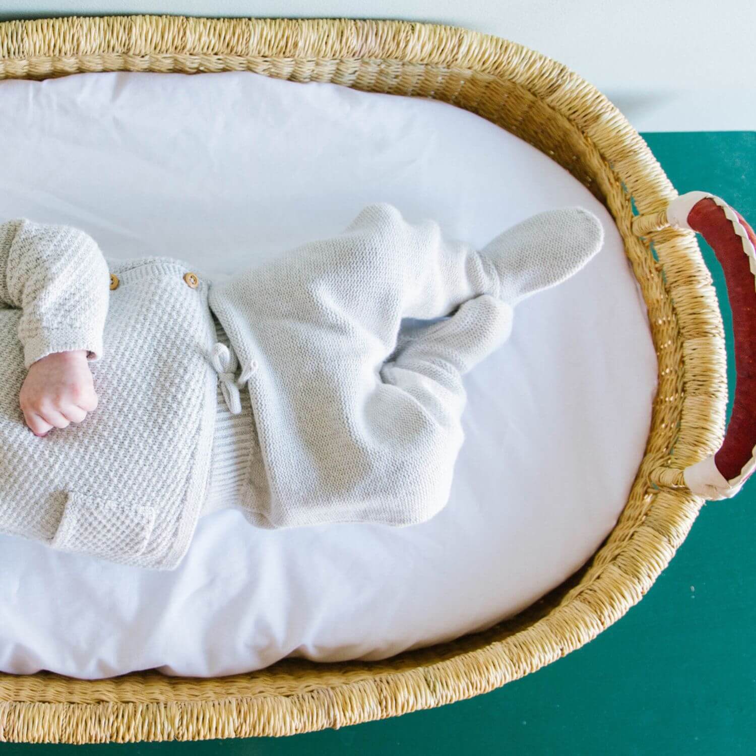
How much does the sweater pocket seen at (104, 527) measure along its longest side, in cm? A rough figure will do. 6
How far into the scene is the sweater pocket seen at (104, 527), counting from the camera, in cm? A rough figure will do. 72
